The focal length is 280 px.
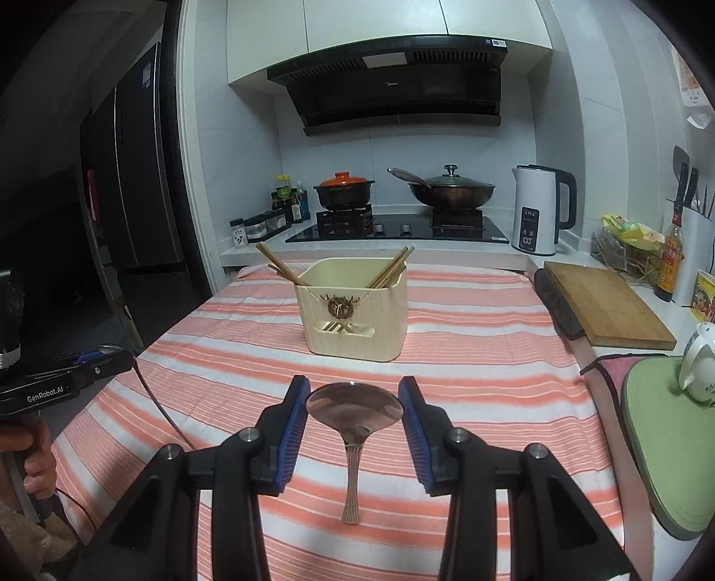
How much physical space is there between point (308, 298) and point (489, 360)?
29.2 cm

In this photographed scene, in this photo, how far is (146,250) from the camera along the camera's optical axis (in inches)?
39.64

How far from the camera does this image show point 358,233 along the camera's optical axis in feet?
3.05

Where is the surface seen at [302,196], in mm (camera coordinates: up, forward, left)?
(558, 1270, 251)

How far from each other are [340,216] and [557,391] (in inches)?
36.86

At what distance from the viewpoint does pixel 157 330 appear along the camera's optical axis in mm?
1273

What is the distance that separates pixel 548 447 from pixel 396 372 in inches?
9.58

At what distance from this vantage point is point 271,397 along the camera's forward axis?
0.37 meters

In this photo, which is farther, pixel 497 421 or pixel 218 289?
pixel 218 289

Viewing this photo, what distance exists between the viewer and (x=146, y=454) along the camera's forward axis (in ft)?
0.87

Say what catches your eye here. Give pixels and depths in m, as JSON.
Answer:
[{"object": "striped cloth", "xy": [469, 313], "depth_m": 0.509}, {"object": "cream holder", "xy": [355, 313], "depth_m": 0.391}]

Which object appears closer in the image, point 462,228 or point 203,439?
point 203,439

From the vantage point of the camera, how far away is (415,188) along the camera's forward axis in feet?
2.84

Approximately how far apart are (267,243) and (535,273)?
889 millimetres

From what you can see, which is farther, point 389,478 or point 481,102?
point 481,102

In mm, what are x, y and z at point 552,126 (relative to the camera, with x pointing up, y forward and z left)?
(689, 649, -751)

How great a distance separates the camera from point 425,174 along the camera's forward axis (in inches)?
44.28

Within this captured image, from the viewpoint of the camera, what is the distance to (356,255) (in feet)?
2.56
